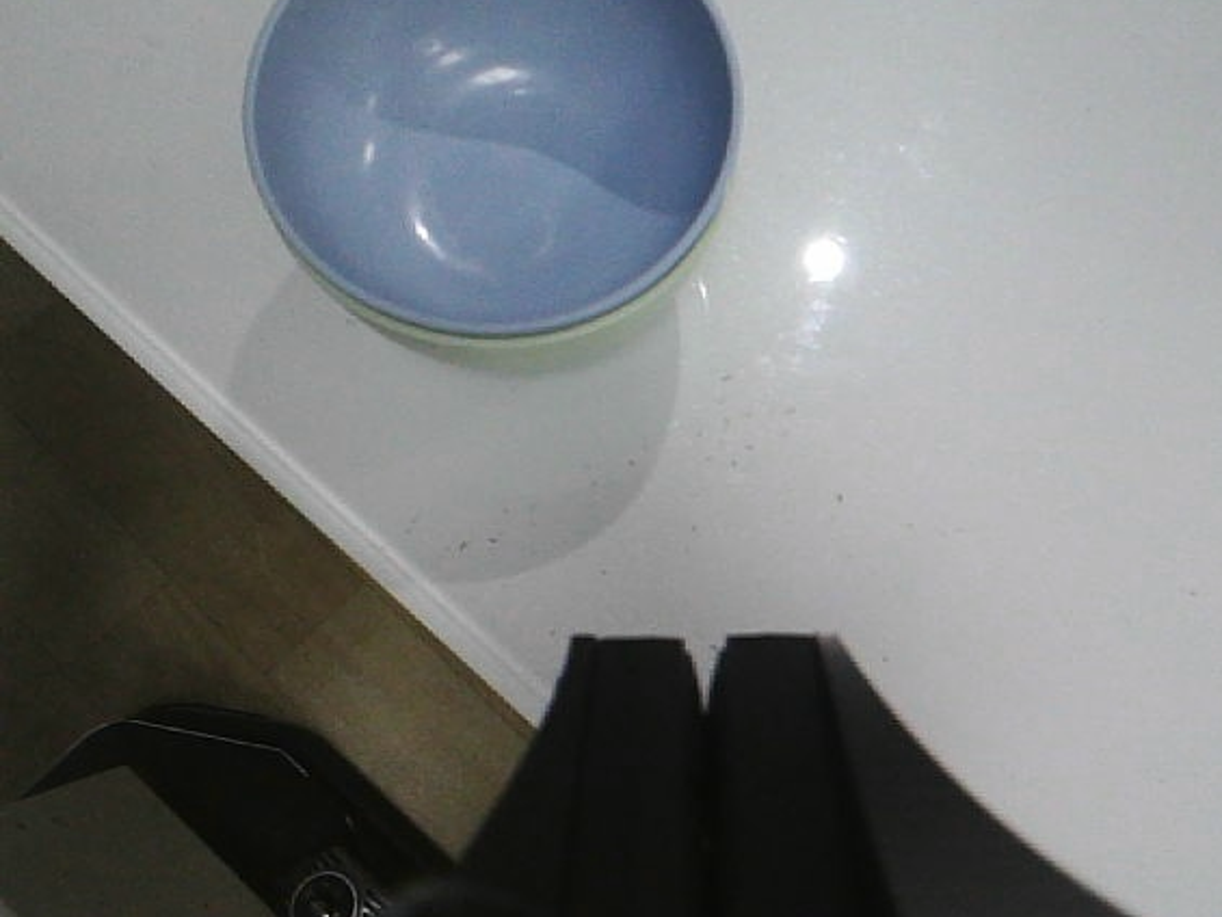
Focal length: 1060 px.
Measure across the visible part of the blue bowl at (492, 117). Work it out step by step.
Actual size ~ 13.1 cm
Opposite edges: (247, 136), (734, 136)
Apparent size = 734 - 247 = 487 px
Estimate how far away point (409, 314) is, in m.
0.28
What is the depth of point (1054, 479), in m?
0.34
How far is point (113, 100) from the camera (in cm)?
37.3
